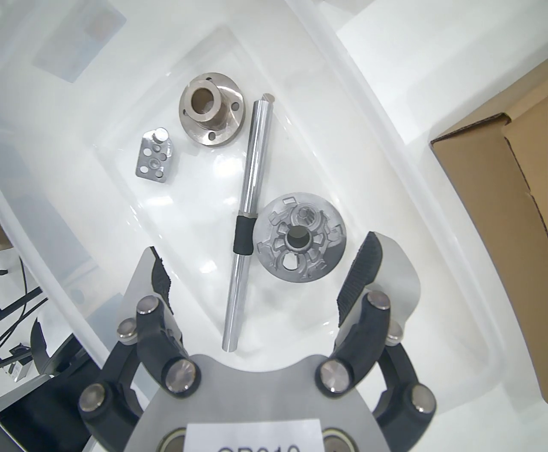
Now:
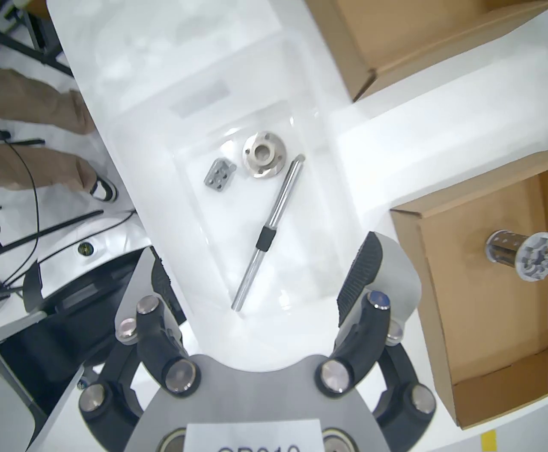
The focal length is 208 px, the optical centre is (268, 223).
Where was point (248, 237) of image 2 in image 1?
[221, 239]
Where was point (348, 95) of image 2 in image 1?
out of view
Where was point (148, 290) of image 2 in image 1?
on the gripper
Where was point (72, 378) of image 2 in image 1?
[88, 443]
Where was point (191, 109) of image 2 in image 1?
[104, 81]
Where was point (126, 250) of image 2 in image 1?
[120, 289]
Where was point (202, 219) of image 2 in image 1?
[152, 228]
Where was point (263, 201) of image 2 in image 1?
[228, 180]
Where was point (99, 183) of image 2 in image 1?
hidden
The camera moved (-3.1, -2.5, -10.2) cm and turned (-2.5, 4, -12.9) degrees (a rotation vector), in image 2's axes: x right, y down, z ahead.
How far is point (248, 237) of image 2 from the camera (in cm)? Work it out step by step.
Match in image 1: (221, 239)
Lens distortion: small
Without the rotation = (221, 239) rotated by (2.5, -4, 12.9) degrees = (204, 217)
Parallax in x = 204 - 248 = -44 px
Pixels from centre = 204 - 268 = -64 px
Depth = (focal length × move right - pixels from centre × move ahead) / parallax = (208 × (-3.1) - (-64) × (-10.2)) / (-44) = (-644.8 - 652.8) / (-44) = -1297.6 / (-44) = 29.5 cm
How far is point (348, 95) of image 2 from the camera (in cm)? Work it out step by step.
Match in image 1: out of view, so can't triangulate
Depth by eye ≈ 24.5 cm
